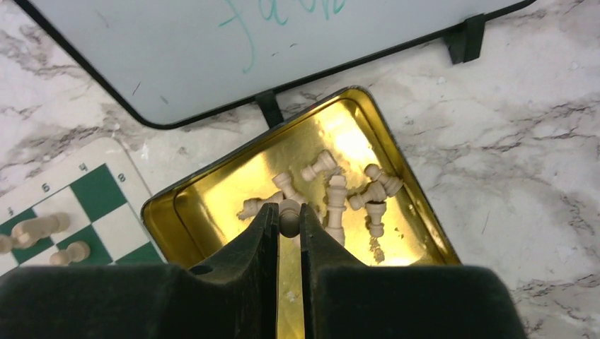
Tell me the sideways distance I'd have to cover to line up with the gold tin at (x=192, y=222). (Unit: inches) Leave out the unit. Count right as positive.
-3.3
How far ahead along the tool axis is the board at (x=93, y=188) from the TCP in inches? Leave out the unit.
2.7
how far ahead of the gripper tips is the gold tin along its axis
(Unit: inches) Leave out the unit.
1.8
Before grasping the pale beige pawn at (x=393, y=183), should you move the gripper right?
yes
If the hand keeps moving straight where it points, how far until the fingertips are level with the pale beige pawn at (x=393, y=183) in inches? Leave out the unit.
2.3
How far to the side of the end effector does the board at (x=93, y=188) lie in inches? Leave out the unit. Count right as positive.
-6.6
